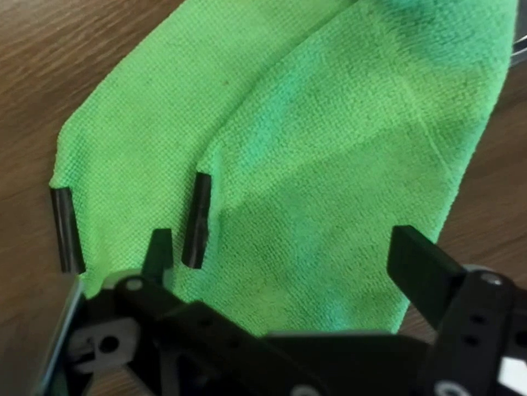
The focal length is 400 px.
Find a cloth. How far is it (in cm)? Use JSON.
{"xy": [315, 99], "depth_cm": 18.8}
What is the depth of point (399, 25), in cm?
17.4
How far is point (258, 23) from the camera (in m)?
0.173
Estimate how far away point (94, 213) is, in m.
0.206
